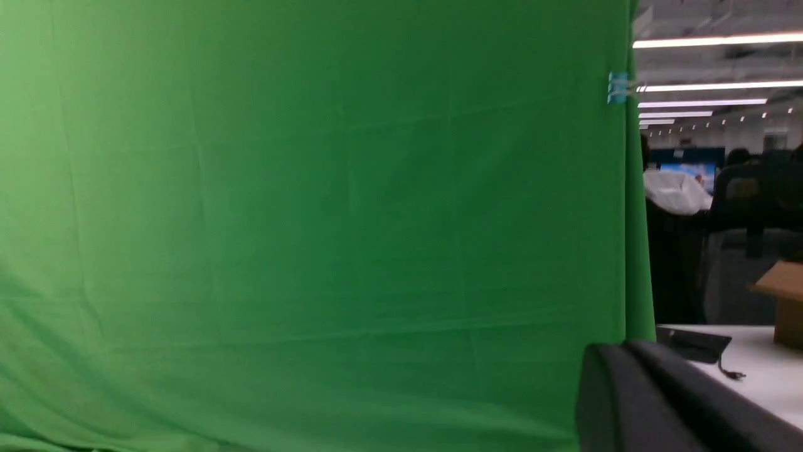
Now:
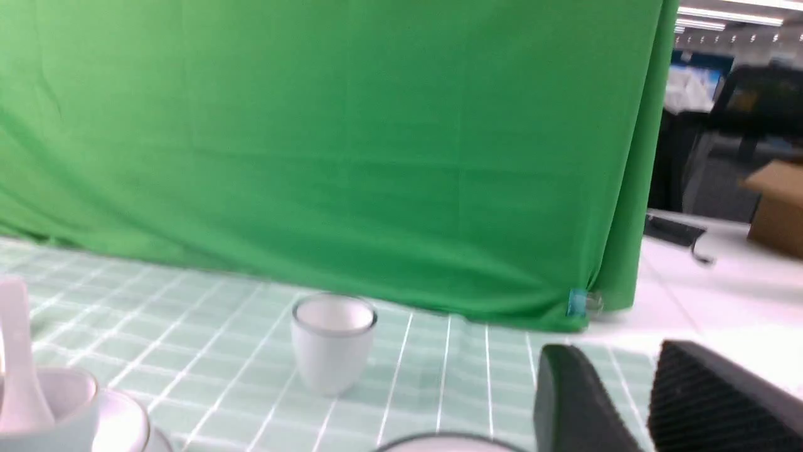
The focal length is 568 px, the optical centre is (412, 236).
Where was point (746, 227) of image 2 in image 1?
[771, 329]
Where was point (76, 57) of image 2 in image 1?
[114, 278]
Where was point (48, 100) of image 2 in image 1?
[90, 319]
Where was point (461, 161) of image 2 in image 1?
[470, 323]
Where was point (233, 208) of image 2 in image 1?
[262, 396]
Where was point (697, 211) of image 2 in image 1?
[724, 312]
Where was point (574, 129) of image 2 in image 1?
[569, 280]
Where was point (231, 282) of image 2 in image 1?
out of view
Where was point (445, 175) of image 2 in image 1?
[457, 338]
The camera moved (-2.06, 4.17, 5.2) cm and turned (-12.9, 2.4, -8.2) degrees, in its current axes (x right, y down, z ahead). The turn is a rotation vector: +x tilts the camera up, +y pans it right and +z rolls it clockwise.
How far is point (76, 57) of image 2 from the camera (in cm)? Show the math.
In image 1: (114, 278)
Lens distortion: small
Without the rotation = (114, 278) rotated by (12.9, -2.4, 8.2) degrees = (84, 102)
Shift in y = 102 - 57 = 45 px
Pixels from centre = 102 - 236 = -134 px
Depth = (focal length × move down - pixels from centre × move ahead) / shift = (568 × 4.17 - (-134) × 5.2) / 45 = (2368.56 - (-696.8)) / 45 = 3065.36 / 45 = 68.1 cm
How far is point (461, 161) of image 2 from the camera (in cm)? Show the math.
In image 1: (470, 323)
Lens distortion: small
Without the rotation = (470, 323) rotated by (12.9, -2.4, 8.2) degrees = (442, 200)
Shift in y = 200 - 161 = 39 px
Pixels from centre = 200 - 236 = -36 px
Depth = (focal length × move down - pixels from centre × move ahead) / shift = (568 × 4.17 - (-36) × 5.2) / 39 = (2368.56 - (-187.2)) / 39 = 2555.76 / 39 = 65.5 cm
